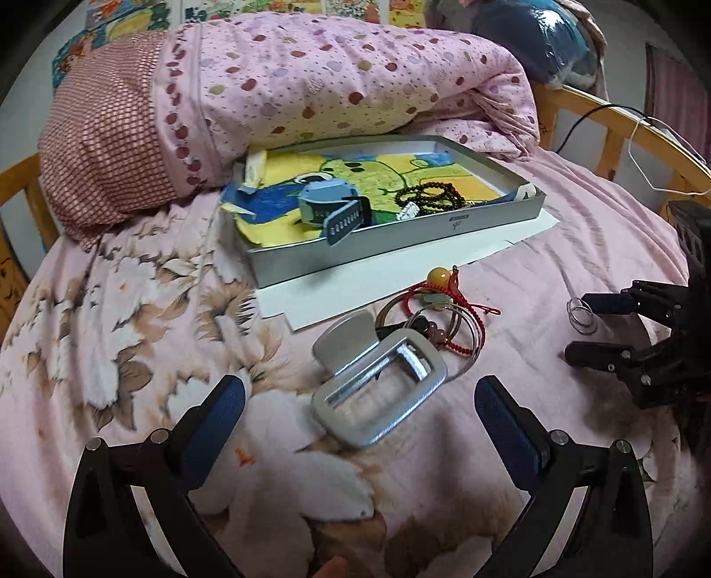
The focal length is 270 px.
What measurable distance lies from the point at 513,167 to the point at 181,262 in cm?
54.8

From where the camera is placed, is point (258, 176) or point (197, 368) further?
point (258, 176)

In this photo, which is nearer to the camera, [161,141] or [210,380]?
[210,380]

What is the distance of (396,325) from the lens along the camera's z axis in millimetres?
168

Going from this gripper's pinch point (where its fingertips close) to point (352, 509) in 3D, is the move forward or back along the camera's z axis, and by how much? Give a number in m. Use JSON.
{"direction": "back", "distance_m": 0.035}

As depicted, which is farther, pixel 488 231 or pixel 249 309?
pixel 488 231

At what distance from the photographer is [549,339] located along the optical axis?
16.1 centimetres

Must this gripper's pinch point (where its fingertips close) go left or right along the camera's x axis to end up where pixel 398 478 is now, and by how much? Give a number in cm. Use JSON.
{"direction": "right", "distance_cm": 2.0}

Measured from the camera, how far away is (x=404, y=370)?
5.87 inches

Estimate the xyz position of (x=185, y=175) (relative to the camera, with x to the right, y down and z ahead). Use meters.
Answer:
(-0.223, -0.161, 0.276)

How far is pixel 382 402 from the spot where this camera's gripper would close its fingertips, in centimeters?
2.4

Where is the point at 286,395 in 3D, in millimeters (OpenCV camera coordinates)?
(-38, 51, 138)

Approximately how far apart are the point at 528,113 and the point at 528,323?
510 mm

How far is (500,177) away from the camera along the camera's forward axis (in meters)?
0.334

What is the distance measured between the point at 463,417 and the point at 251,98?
37.0 cm

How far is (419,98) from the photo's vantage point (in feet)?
1.045

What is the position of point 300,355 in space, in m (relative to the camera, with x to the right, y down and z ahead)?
(-0.034, 0.034, 0.159)

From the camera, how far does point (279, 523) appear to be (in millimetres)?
88

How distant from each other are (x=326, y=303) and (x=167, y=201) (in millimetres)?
311

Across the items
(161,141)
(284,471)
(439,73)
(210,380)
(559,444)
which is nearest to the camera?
(559,444)

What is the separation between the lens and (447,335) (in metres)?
0.164

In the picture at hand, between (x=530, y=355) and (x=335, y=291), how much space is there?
5.71 inches

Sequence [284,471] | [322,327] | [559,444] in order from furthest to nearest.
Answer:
[322,327] → [284,471] → [559,444]

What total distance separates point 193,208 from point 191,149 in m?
0.080

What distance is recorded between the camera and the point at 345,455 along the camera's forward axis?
0.116m

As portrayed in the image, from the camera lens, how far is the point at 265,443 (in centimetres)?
11.7

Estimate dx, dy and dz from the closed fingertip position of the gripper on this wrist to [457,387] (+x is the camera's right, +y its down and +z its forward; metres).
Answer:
(0.057, 0.014, 0.010)
